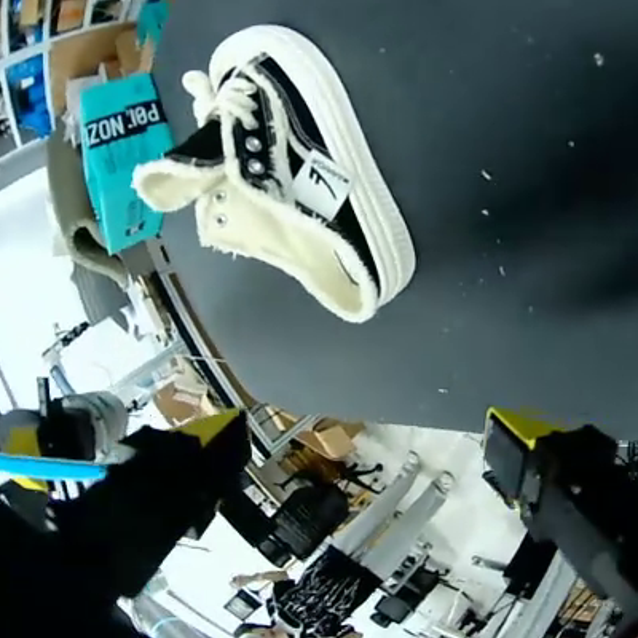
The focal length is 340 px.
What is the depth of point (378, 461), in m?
2.192
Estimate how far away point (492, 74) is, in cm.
14.5
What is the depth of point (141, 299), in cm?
135.9
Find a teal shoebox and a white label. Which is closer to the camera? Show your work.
Teal shoebox: pixel (123, 129), depth ~ 39.8 cm
White label: pixel (321, 185), depth ~ 20.0 cm
Compare the depths: 20.0 < 39.8
Closer to the camera: white label
